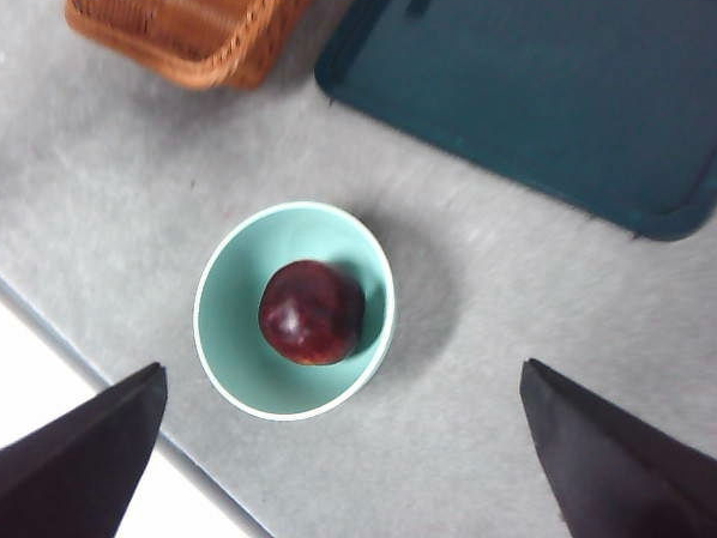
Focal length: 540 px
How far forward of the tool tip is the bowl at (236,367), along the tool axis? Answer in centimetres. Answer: Estimated 16.8 cm.
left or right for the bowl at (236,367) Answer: Left, I think.
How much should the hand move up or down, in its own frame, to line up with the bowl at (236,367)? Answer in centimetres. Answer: Go 10.8 cm down.
